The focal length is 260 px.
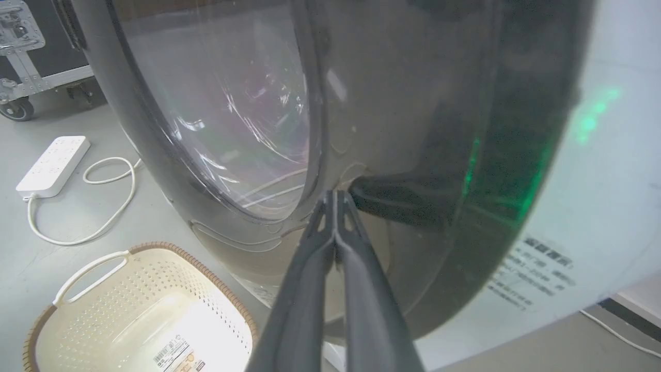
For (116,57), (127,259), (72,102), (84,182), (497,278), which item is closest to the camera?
(497,278)

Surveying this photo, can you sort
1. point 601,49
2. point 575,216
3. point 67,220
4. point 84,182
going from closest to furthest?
point 601,49
point 575,216
point 67,220
point 84,182

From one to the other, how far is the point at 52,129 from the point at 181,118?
3.050ft

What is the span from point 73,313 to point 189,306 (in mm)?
184

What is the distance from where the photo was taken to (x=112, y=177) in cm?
72.0

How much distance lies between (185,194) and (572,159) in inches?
14.12

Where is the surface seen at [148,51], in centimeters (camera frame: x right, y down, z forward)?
(-20.9, -15.4, 28.4)

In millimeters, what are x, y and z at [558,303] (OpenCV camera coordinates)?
(113, 59, 119)

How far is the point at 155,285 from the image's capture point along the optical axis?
0.496 m

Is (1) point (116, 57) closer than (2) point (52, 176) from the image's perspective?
Yes

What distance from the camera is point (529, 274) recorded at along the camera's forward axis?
0.122 m

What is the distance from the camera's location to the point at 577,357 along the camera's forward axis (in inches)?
21.16

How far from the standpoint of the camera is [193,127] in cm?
32.7

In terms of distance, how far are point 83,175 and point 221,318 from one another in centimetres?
62.6

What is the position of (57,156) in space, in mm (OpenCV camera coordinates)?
(-811, -83, 713)

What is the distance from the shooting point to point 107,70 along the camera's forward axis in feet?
0.959

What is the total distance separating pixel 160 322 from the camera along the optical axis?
483 millimetres

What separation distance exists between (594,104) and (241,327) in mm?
493

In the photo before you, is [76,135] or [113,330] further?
[76,135]

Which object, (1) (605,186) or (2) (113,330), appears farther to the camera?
(2) (113,330)

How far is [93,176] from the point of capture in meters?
0.715

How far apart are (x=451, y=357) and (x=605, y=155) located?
0.192 meters

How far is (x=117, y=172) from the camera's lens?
73.6 cm
